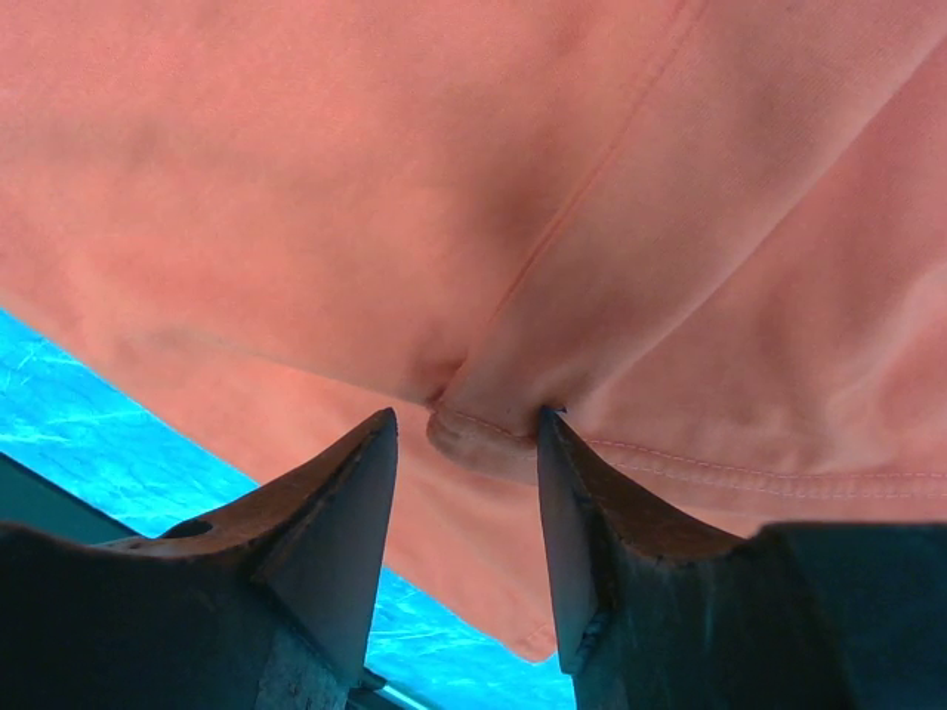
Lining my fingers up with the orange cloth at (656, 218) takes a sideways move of 41 mm to the right.
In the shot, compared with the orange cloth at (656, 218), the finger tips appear lower.
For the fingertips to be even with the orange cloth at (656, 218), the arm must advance 18 mm.
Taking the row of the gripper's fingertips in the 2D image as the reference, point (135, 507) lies below it.
